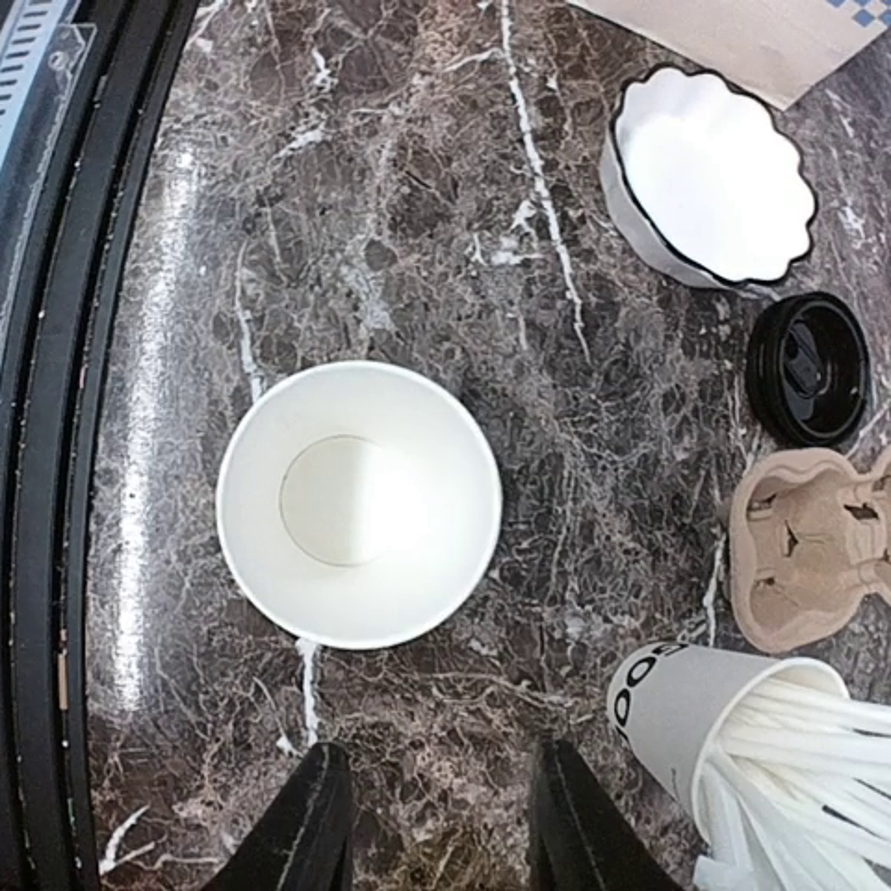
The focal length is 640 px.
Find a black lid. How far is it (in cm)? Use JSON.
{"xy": [810, 353], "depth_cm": 33.8}
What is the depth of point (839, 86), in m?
0.392
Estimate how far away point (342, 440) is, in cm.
29.7
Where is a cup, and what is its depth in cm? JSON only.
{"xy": [359, 490], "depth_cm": 29.8}
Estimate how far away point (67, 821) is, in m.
0.255
